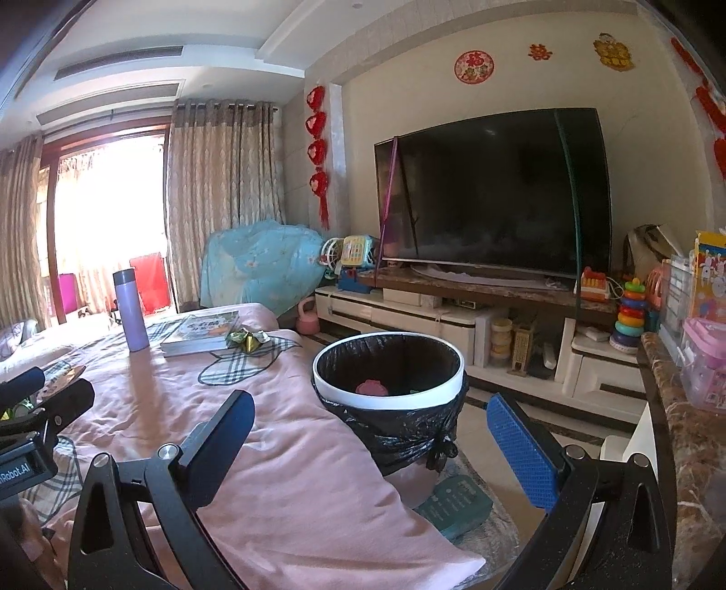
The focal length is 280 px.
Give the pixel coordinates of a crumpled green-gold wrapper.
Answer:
(247, 338)

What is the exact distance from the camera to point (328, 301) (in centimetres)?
169.1

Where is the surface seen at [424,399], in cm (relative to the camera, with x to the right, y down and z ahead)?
(5.6, 8.8, 26.8)

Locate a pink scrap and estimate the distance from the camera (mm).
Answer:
[372,387], 363 mm

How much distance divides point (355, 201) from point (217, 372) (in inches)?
64.39

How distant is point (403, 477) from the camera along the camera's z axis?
278 millimetres

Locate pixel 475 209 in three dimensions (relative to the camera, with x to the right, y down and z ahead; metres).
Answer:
(0.464, -0.440, 1.092)

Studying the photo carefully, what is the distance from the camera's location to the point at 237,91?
166.0cm

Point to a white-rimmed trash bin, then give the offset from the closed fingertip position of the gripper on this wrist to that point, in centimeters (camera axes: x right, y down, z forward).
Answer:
[389,363], offset (3.4, 4.6, 31.3)

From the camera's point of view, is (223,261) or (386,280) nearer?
(386,280)

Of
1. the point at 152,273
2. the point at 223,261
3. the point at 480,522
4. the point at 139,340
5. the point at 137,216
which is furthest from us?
the point at 152,273

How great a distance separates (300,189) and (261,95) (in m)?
1.032

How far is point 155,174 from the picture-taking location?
6.827ft

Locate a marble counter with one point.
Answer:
(681,430)

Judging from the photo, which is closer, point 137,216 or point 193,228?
point 193,228

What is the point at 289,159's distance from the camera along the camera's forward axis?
2.234 meters

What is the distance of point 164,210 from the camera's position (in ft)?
5.877

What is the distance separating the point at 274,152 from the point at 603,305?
106.84 inches

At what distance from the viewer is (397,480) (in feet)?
0.908

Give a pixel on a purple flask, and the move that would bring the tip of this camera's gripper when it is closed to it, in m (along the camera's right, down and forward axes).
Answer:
(130,311), offset (-0.533, -0.037, 0.334)

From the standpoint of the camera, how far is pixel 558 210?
2.704 feet

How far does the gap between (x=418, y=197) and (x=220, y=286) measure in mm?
1450
